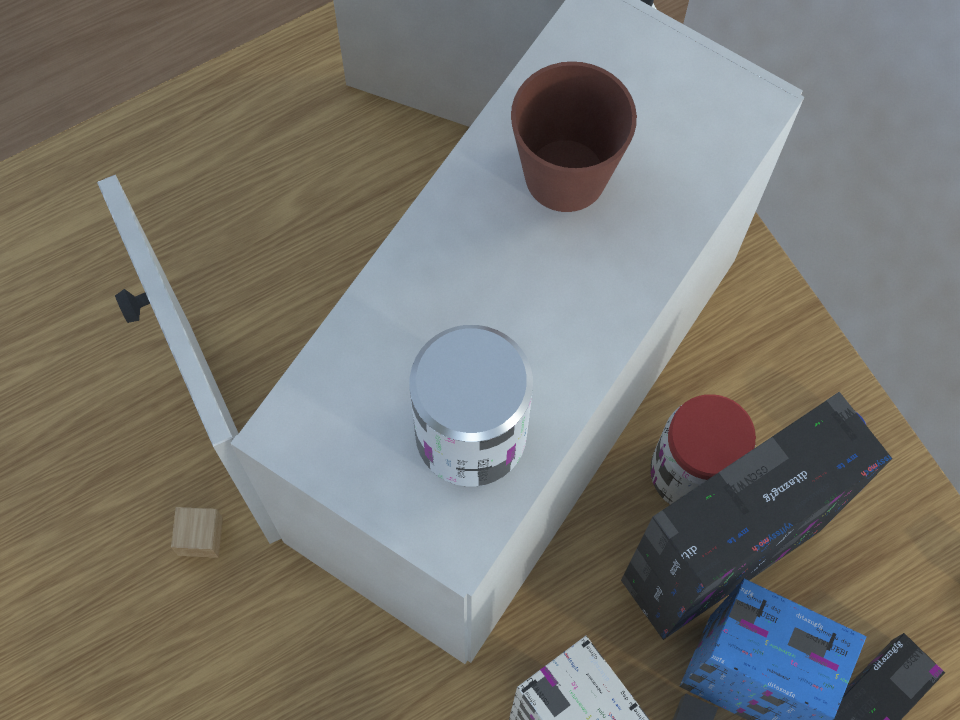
The Euclidean distance from the cup at (571, 132) to the box at (752, 514) measures 0.30m.
The distance from the camera to the box at (752, 514) is 1.01m.
The block at (197, 532) is farther from the camera than the cup at (571, 132) by 0.18m.
The camera is separated from pixel (92, 706) by 1.18m.
